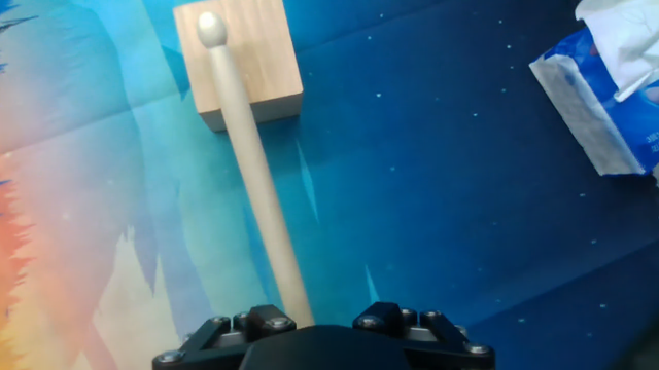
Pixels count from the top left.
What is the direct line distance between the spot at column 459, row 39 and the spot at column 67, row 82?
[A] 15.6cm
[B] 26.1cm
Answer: B
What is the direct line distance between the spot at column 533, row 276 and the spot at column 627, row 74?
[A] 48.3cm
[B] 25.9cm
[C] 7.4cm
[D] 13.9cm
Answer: D
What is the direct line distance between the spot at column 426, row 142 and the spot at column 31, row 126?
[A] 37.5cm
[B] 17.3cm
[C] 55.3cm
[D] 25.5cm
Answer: D
